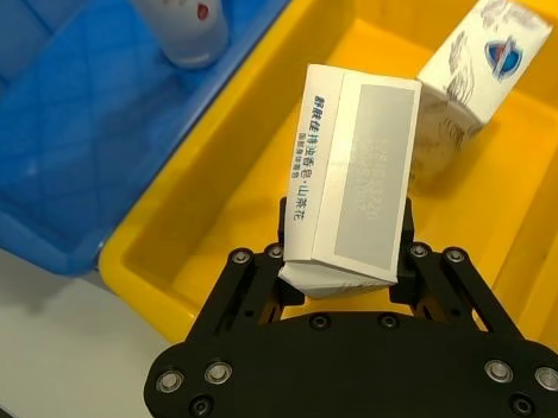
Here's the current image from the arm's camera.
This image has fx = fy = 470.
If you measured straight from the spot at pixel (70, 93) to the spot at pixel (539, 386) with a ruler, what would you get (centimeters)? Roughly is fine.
33 cm
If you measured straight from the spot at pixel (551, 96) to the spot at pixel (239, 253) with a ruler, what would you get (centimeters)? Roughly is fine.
22 cm
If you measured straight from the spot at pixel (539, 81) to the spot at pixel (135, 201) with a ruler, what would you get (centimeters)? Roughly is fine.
24 cm
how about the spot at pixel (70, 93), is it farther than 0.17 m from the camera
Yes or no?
yes
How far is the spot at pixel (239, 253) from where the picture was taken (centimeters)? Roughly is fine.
16 cm
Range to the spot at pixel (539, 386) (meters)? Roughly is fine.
0.10 m
